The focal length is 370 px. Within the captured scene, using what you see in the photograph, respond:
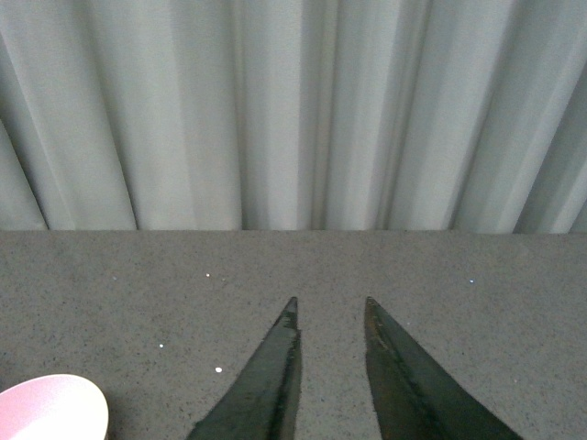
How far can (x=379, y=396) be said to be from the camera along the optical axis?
87mm

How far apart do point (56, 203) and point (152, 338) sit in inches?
12.22

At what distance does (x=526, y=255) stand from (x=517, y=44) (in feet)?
1.042

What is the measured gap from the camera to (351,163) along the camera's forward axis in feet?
1.923

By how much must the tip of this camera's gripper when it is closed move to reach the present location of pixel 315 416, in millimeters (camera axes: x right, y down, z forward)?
(13, 162, 248)

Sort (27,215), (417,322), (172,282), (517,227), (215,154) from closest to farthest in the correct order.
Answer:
1. (417,322)
2. (172,282)
3. (215,154)
4. (27,215)
5. (517,227)

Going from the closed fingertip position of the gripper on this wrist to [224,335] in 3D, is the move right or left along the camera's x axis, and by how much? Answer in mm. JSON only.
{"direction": "left", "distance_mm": 90}

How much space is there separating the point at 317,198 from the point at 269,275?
0.600 ft

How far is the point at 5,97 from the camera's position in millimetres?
489

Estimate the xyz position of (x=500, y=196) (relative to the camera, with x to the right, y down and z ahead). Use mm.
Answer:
(354, -48, 623)

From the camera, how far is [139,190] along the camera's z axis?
0.575m

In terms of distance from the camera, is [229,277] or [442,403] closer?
[442,403]

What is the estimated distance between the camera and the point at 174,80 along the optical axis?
18.42 inches

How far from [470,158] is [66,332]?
622 millimetres

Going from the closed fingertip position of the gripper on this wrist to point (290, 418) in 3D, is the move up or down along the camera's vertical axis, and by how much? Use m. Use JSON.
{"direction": "down", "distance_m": 0.020}

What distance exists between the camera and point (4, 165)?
52.1 centimetres

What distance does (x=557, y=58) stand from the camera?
0.494m

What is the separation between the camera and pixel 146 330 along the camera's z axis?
43.1cm

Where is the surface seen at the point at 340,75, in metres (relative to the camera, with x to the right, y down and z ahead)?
(0.068, -0.216, 0.527)

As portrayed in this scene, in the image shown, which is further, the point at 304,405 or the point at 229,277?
the point at 229,277

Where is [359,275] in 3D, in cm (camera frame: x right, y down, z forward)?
(9.3, 7.3, 52.4)

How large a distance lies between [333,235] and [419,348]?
0.534 m

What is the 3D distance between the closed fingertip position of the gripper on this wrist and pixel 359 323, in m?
0.369

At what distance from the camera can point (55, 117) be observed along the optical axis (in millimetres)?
476

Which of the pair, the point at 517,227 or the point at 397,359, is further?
the point at 517,227

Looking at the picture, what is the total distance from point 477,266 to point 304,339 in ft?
0.999

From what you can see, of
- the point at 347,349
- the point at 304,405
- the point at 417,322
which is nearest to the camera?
the point at 304,405
